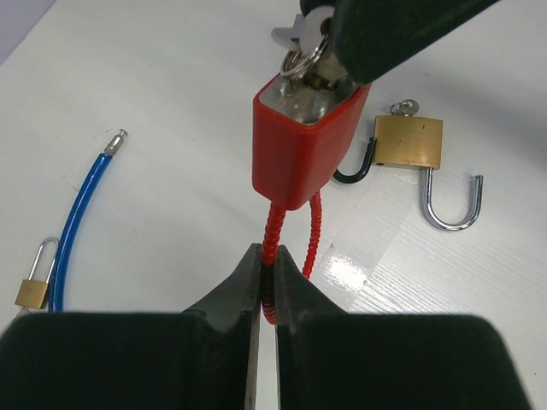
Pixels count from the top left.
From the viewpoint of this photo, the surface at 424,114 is 354 mm away.
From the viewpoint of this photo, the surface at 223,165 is 360 mm away.
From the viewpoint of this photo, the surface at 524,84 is 353 mm away.
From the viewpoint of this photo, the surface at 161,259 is 344 mm away.
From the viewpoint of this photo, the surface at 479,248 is 323 mm away.
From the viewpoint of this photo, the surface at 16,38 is 407 mm away.
